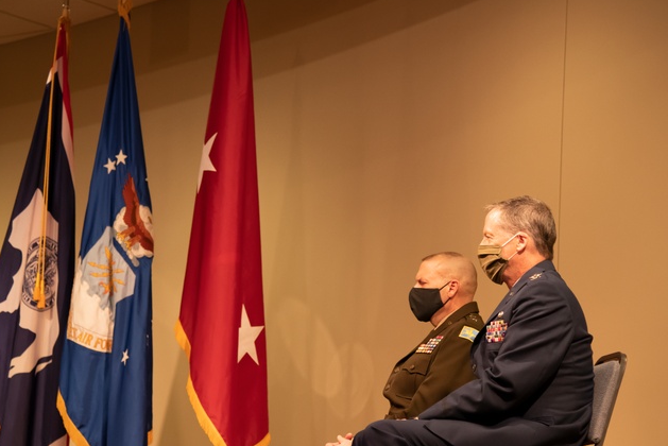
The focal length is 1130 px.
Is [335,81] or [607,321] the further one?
[335,81]

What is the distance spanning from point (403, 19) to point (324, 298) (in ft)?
4.23

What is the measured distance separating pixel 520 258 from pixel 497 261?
0.22 feet

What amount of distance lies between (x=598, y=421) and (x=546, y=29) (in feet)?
6.44

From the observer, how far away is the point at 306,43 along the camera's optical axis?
17.9 ft

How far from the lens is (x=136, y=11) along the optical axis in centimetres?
639

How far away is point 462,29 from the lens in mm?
4777

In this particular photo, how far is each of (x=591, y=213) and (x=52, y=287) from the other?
236 cm

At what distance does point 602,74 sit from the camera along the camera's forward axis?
165 inches

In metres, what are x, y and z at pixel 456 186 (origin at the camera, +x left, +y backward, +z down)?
(-0.50, -4.63, -0.15)

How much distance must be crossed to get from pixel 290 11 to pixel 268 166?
764 mm

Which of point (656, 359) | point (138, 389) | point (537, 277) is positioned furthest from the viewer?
point (138, 389)

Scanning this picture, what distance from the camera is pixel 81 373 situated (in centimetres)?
469

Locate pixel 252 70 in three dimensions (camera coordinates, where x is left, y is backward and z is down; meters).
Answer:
(0.39, -5.42, -0.72)

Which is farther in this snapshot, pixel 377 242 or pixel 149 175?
pixel 149 175

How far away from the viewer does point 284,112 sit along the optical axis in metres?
5.50

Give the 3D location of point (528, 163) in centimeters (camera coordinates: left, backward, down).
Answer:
(-74, -437, -23)

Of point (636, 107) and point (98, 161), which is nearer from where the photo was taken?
point (636, 107)

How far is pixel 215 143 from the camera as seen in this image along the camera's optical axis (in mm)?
4793

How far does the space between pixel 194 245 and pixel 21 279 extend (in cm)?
87

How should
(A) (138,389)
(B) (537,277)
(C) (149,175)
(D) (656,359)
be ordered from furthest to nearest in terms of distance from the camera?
(C) (149,175), (A) (138,389), (D) (656,359), (B) (537,277)

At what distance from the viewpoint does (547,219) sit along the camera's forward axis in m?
3.35

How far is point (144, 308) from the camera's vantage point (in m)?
4.79
